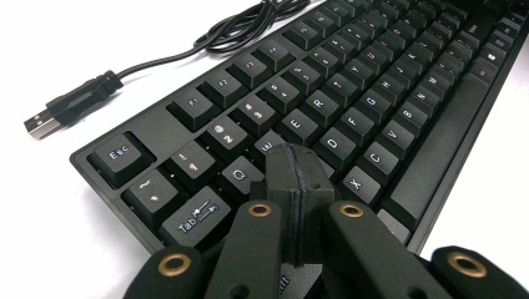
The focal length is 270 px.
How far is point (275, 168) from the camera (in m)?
0.09
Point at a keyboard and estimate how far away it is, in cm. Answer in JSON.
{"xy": [368, 84], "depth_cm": 15.5}
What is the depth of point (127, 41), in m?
0.17
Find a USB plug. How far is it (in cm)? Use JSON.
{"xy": [65, 109], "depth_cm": 12.7}
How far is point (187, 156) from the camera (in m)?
0.11
